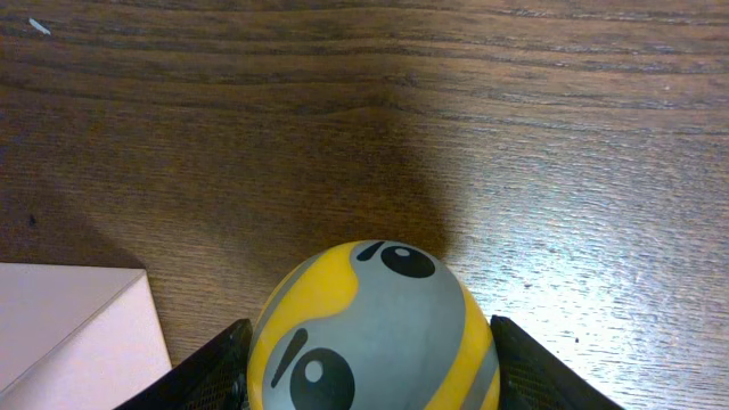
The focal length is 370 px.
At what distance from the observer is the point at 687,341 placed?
114mm

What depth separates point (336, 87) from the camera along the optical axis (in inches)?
3.81

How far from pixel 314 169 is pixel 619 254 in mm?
91

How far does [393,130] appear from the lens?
0.326 ft

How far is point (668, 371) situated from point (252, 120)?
15.2 cm

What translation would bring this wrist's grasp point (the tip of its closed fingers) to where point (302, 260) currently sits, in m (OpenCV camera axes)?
(-0.018, -0.017, 0.022)

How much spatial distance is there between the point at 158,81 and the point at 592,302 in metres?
0.14

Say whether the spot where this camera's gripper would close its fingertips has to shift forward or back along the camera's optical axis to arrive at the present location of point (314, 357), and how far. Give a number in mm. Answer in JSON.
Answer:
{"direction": "back", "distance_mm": 24}

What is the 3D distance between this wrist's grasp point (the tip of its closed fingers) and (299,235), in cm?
3.7

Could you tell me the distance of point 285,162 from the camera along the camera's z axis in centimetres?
10.6

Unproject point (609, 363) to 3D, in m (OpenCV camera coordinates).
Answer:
(0.082, 0.053, 0.120)

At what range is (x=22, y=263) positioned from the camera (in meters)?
0.13

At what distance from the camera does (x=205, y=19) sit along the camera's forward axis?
0.09m

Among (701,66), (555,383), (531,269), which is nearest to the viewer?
(555,383)

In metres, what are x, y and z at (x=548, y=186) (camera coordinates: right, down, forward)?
(0.051, -0.005, 0.101)

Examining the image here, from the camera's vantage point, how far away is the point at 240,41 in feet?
0.31

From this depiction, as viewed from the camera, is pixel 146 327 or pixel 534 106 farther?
pixel 146 327

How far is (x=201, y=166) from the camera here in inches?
4.28

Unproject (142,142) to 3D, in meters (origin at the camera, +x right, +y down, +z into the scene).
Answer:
(-0.064, -0.018, 0.108)

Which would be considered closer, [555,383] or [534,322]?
[555,383]

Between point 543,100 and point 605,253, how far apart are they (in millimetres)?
49

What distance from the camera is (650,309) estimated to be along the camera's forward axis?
0.365 feet

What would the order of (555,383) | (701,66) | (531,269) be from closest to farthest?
(555,383) → (701,66) → (531,269)

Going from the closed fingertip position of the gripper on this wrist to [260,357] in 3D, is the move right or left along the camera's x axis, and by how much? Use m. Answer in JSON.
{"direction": "left", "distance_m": 0.021}

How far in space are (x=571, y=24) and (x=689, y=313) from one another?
0.308ft

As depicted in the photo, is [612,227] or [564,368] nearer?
[564,368]
